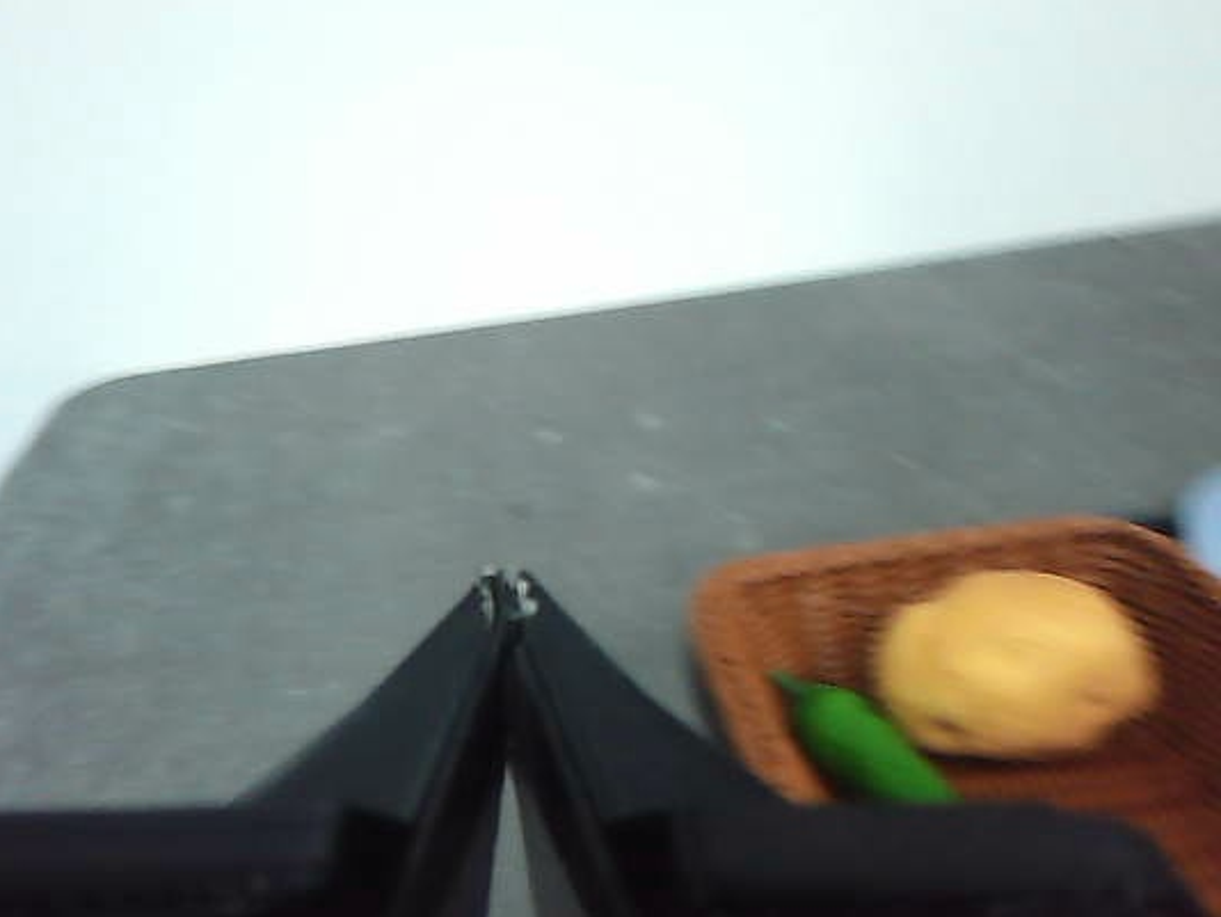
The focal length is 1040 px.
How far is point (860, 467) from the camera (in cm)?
58.3
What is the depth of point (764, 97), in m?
0.760
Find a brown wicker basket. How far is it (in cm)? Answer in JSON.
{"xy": [805, 611], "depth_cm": 42.0}
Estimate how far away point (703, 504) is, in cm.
56.9
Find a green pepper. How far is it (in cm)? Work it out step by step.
Location: (858, 748)
Endpoints: (829, 775), (884, 717)
Size in pixels = sqrt((884 - 829)**2 + (775 - 717)**2) = 80 px
True size ~ 2.8 cm
Distance from the camera = focal length * true size / size in pixels = 1040 * 2.8 / 80 = 36.4 cm
